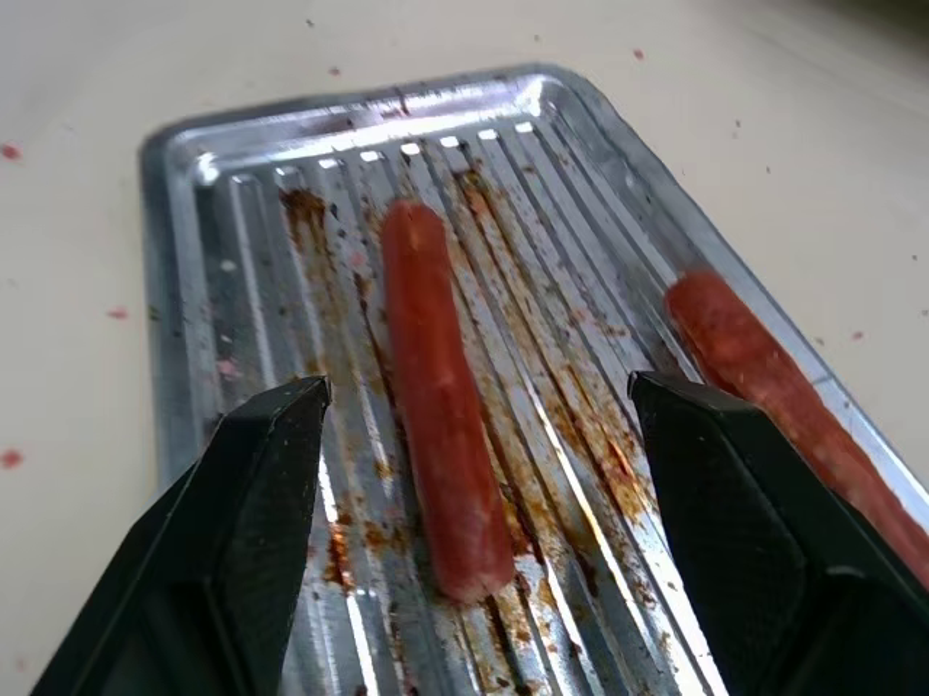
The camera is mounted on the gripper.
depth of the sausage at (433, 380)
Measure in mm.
120 mm

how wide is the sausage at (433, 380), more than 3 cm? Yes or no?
no

